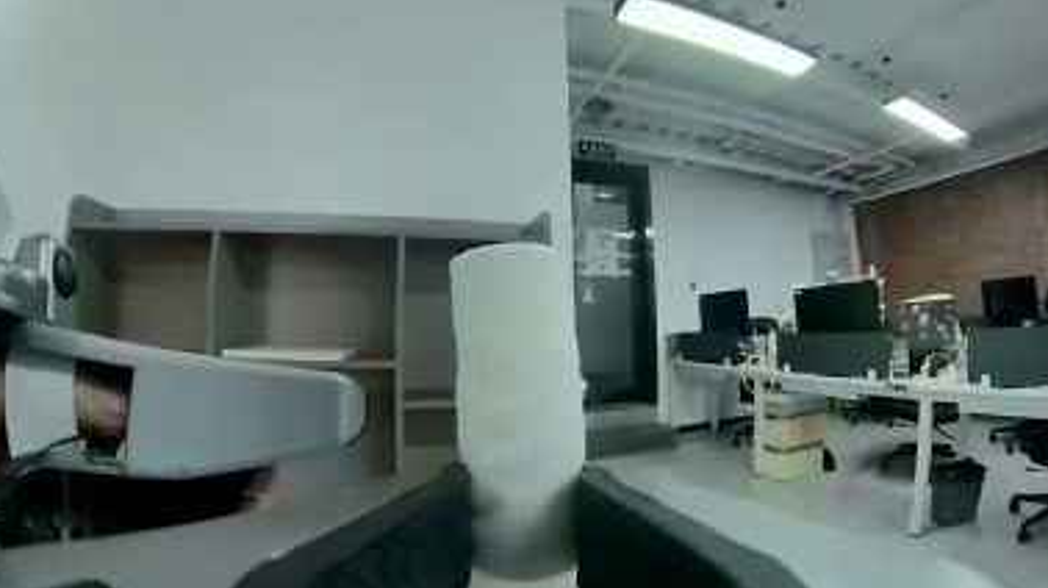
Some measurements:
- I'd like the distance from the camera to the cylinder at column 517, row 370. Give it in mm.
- 103mm.
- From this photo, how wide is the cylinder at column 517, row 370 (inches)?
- 1.3in.
